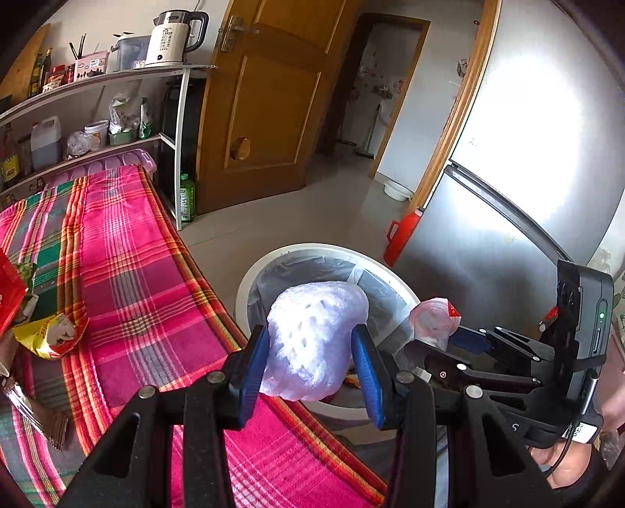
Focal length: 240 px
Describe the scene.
A gripper with blue-tipped fingers holds a crumpled white item over a lined bin in a home kitchen. A cloth-covered table with wrappers is on the left, and a metallic fridge is on the right. Behind them are shelves of kitchen items and an open wooden door.
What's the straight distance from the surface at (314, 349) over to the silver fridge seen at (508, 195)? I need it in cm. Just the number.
60.9
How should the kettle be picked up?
Grip it by its handle and keep it upright.
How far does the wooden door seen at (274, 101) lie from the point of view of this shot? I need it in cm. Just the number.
97.3
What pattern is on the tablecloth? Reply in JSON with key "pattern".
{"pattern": "plaid"}
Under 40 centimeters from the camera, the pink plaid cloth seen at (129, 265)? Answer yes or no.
yes
